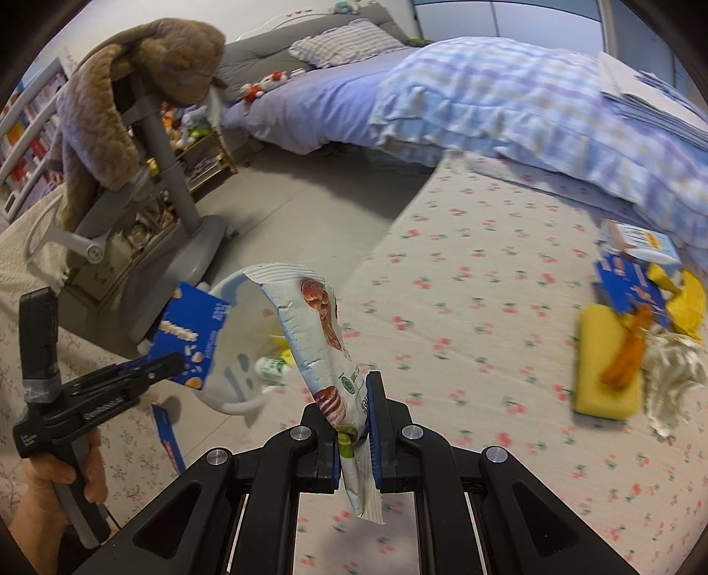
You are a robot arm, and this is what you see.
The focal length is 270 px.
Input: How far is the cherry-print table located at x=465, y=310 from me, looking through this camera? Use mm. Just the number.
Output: 223
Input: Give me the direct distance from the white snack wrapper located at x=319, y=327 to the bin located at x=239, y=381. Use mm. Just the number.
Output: 354
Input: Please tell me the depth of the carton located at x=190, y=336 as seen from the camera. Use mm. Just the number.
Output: 219
